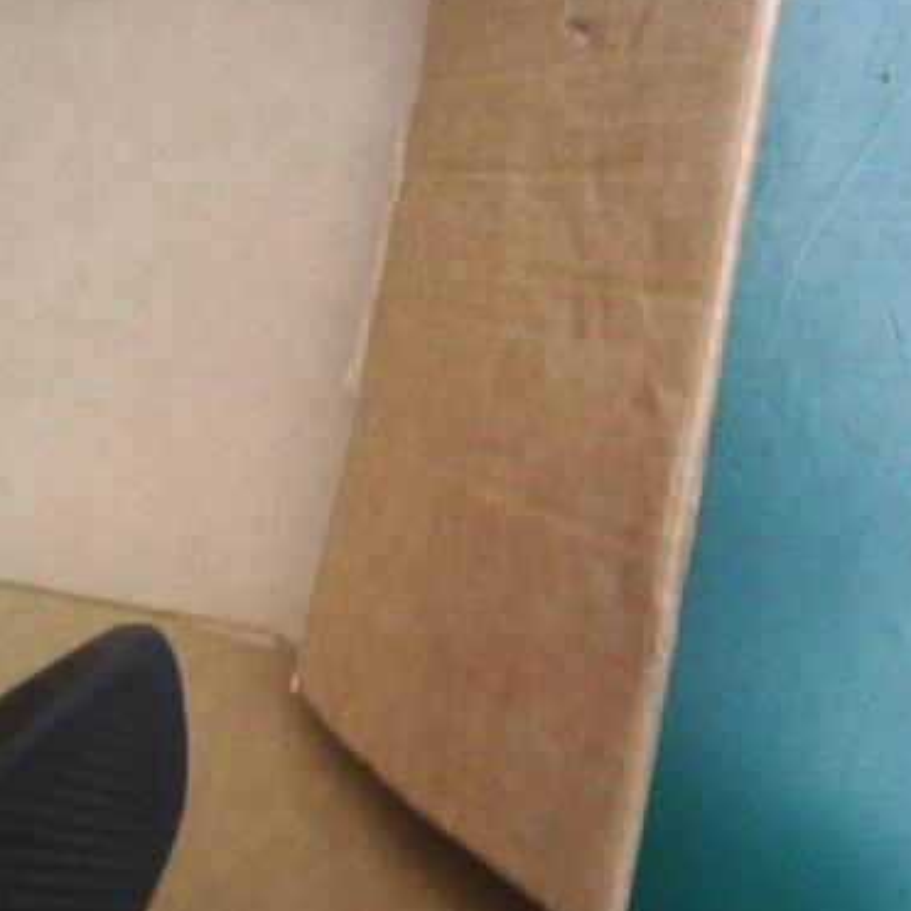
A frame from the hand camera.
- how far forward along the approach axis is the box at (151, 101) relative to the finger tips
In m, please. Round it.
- That'd be 0.18 metres.
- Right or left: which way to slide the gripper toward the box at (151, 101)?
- From what I can see, left.
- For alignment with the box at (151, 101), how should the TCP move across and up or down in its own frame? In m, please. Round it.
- Move the gripper 0.11 metres left and 0.04 metres up.
